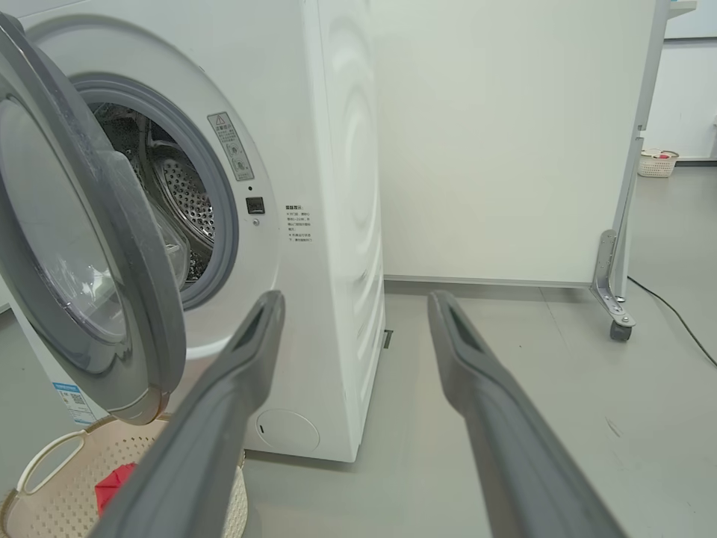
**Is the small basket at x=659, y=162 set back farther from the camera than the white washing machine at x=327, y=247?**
yep

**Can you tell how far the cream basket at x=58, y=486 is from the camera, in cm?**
49.4 cm

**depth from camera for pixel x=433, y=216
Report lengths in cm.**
105.9 cm

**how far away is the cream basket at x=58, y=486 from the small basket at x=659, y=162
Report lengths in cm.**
366.8 cm

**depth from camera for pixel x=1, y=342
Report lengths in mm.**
1122 mm

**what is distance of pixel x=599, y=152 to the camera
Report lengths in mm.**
907 mm

